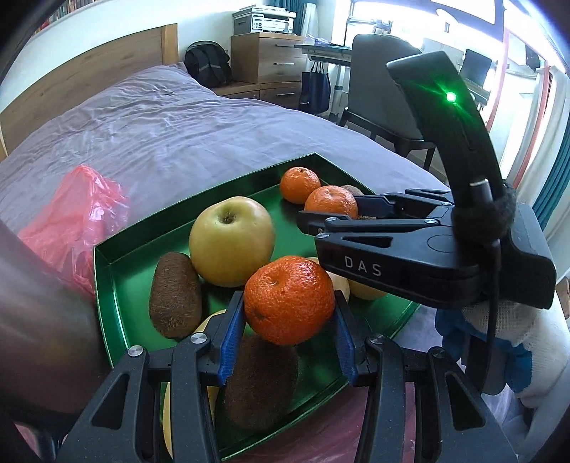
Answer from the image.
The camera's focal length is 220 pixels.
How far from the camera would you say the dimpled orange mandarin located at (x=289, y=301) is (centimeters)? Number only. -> 9.0
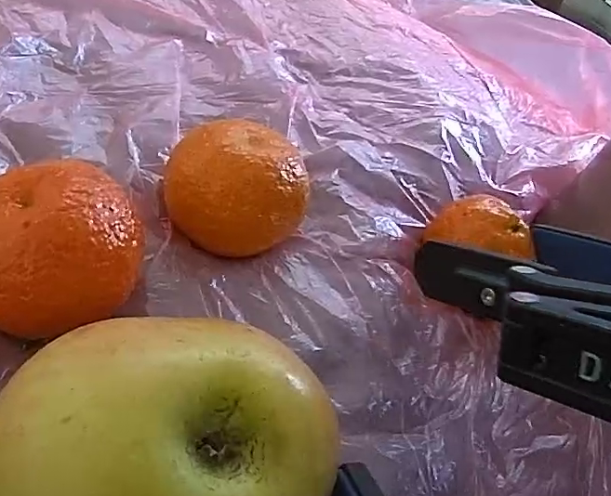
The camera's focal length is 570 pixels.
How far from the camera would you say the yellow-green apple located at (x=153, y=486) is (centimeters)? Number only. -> 8.0
